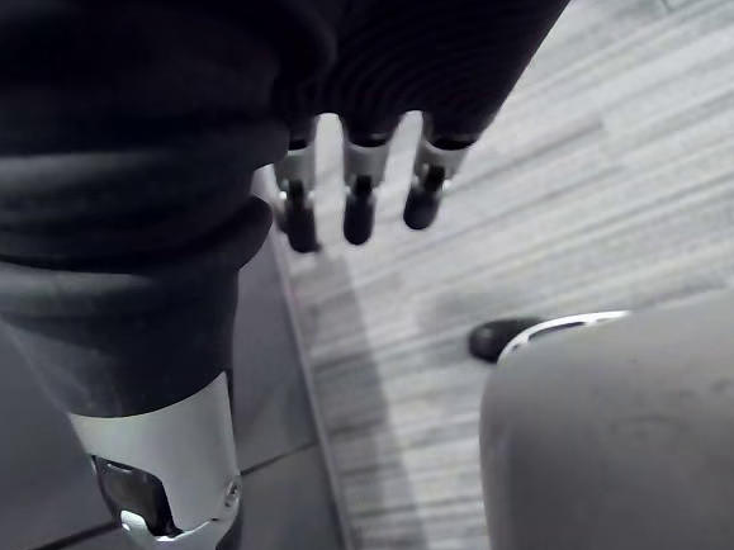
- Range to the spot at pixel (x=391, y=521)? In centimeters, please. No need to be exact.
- It's about 57 cm away.
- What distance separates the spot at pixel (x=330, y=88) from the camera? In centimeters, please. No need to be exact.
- Roughly 8 cm.
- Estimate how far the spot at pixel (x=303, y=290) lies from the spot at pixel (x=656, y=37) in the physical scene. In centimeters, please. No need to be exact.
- Around 63 cm, point to point.
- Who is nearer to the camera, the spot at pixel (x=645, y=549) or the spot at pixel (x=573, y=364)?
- The spot at pixel (x=645, y=549) sits closer.
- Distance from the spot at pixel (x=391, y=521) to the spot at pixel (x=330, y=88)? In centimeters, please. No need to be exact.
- About 65 cm.
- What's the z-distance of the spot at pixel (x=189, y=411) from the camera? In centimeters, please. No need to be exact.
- Roughly 7 cm from the viewpoint.
